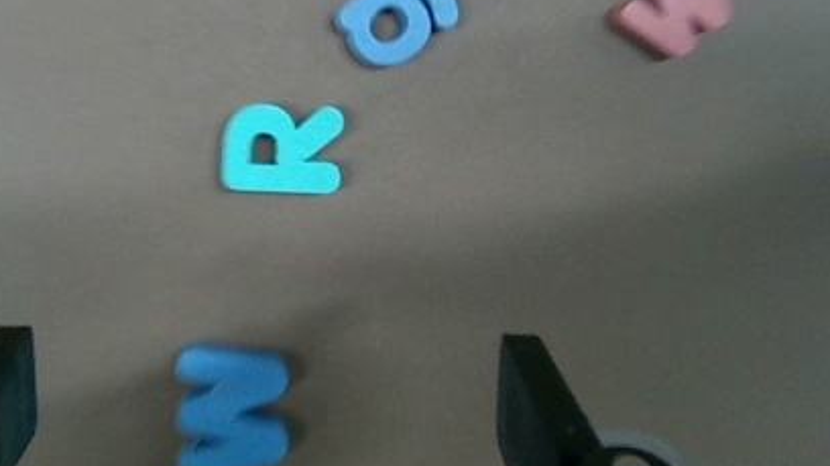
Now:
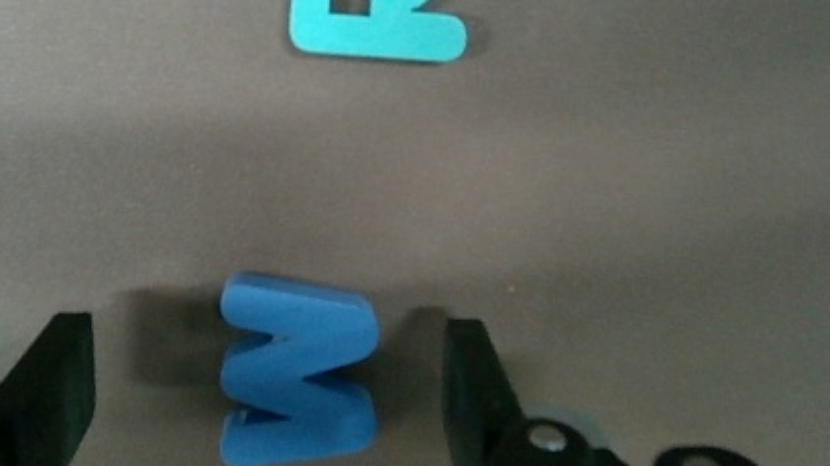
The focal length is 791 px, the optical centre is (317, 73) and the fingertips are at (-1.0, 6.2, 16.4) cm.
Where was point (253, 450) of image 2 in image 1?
out of view
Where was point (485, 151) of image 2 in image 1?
[356, 251]
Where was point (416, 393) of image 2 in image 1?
[314, 422]
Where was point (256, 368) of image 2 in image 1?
[202, 411]
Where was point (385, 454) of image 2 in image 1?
out of view
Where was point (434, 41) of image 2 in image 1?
[319, 180]
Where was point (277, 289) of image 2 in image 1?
[217, 354]
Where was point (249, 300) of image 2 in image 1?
[196, 362]
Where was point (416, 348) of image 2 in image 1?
[312, 391]
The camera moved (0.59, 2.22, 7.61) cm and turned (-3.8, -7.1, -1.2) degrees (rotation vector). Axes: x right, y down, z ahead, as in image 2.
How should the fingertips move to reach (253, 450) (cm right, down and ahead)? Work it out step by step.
Same point in image 1: out of view, so can't triangulate
Depth by eye ≈ 15.4 cm
Right of the camera = (x - centre x) · depth / focal length = (253 - 317) · 15.4 / 791 = -1.2 cm
Down from the camera = (y - centre y) · depth / focal length = (450 - 73) · 15.4 / 791 = 7.3 cm
From the fingertips = (right, down, depth) - fingertips = (-1.2, 7.3, 15.4) - (-1.0, 6.2, 16.4) = (-0.2, 1.1, -1.0) cm
Is that point where the fingertips would close? maybe
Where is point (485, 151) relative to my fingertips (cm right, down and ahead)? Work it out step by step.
Same point in image 1: (356, 251)
Lens distortion: small
With the camera's turn undone = (356, 251) rotated by (3.8, 7.1, 1.2) degrees = (451, 200)
Parallax in y = 200 - 151 = 49 px
Pixels from centre = 200 - 73 = 127 px
Depth = (focal length · move down - pixels from centre · move ahead) / parallax = (791 · 2.22 - 127 · 7.61) / 49 = (1756.02 - 966.47) / 49 = 789.55 / 49 = 16.1 cm
Right of the camera = (x - centre x) · depth / focal length = (485 - 317) · 16.1 / 791 = 3.4 cm
Down from the camera = (y - centre y) · depth / focal length = (151 - 73) · 16.1 / 791 = 1.6 cm
From the fingertips = (right, down, depth) - fingertips = (3.4, 1.6, 16.1) - (-1.0, 6.2, 16.4) = (4.4, -4.6, -0.3) cm
Is that point where the fingertips would close? no
